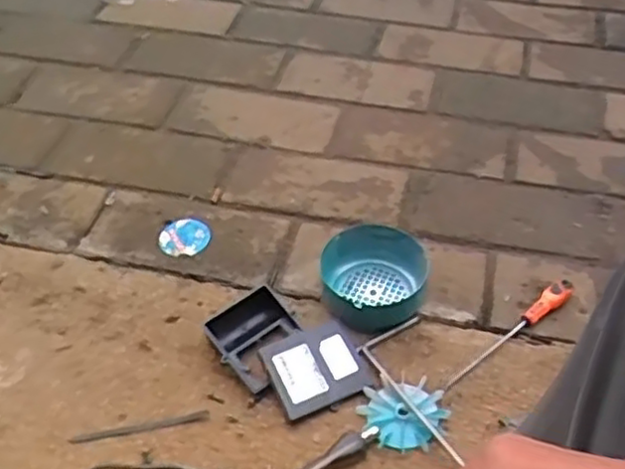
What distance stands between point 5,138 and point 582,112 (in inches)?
42.68

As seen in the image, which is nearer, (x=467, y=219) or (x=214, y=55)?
(x=467, y=219)

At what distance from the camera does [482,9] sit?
5.966 ft

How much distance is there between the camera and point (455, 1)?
6.148ft

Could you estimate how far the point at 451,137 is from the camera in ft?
4.311

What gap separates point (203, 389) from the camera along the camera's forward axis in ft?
3.004

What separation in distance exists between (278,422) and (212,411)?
3.33 inches

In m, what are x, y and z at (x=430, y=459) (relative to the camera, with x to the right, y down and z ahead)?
(0.139, 0.264, 0.830)

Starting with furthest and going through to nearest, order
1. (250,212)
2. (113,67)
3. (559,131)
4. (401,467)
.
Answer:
1. (113,67)
2. (559,131)
3. (250,212)
4. (401,467)

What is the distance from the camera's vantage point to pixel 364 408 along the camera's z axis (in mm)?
877

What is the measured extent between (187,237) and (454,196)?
439 mm

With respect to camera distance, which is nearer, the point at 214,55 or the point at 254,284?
the point at 254,284

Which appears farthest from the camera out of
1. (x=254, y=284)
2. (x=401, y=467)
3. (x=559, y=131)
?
(x=559, y=131)

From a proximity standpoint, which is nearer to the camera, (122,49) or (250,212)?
(250,212)

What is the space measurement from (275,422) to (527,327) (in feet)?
1.194

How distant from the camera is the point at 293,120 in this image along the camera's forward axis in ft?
4.472

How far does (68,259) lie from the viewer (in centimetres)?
108.9

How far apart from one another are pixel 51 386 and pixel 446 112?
0.852 m

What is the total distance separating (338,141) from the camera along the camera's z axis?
130.9 centimetres

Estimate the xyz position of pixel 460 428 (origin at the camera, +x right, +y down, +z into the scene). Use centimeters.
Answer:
(18.0, 23.6, 85.7)

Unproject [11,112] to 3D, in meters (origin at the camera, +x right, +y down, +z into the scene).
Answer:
(-0.566, -0.229, 1.378)

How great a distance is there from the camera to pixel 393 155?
4.186ft

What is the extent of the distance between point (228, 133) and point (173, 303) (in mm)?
417
